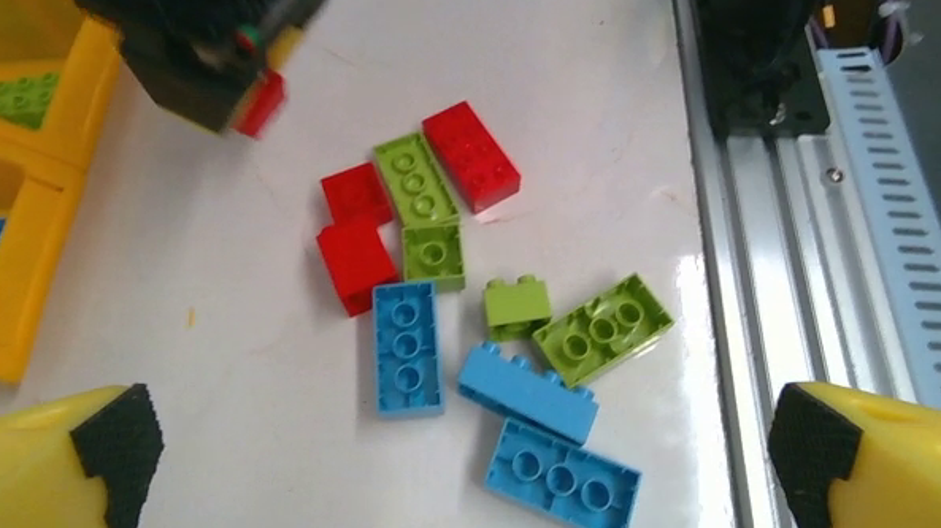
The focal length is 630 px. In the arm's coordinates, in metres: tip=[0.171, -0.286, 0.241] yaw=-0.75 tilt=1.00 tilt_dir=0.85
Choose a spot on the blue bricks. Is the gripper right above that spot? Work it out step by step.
Blue bricks: at (564, 478)
Going straight down, the gripper lands at: (486, 518)
Error right in the picture ≈ 0.036 m
Error up in the picture ≈ 0.016 m
Picture right, in the arm's axes = (cos(yaw), sin(yaw)) = (cos(-0.75), sin(-0.75)) = (0.732, -0.682)
Picture up, in the arm's axes = (-sin(yaw), cos(yaw)) = (0.682, 0.732)
Move = error right × picture right + error up × picture up = 0.036 × (0.732, -0.682) + 0.016 × (0.682, 0.732) = (0.037, -0.013) m
New position = tip + move = (0.171, -0.286) + (0.037, -0.013) = (0.208, -0.299) m
Length of the move = √(0.037² + (-0.013)²) = 0.039 m
Lined up (within 0.02 m)? 0.039 ≥ 0.02, so no
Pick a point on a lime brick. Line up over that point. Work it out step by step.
Lime brick: at (11, 99)
Going straight down, the gripper lands at: (486, 518)
Error right in the picture ≈ -0.301 m
Error up in the picture ≈ 0.245 m
Picture right, in the arm's axes = (cos(yaw), sin(yaw)) = (cos(-0.75), sin(-0.75)) = (0.732, -0.682)
Picture up, in the arm's axes = (-sin(yaw), cos(yaw)) = (0.682, 0.732)
Move = error right × picture right + error up × picture up = -0.301 × (0.732, -0.682) + 0.245 × (0.682, 0.732) = (-0.053, 0.385) m
New position = tip + move = (0.171, -0.286) + (-0.053, 0.385) = (0.118, 0.099) m
Length of the move = √((-0.053)² + 0.385²) = 0.389 m
Lined up to begin with (within 0.02 m)? 0.389 ≥ 0.02, so no
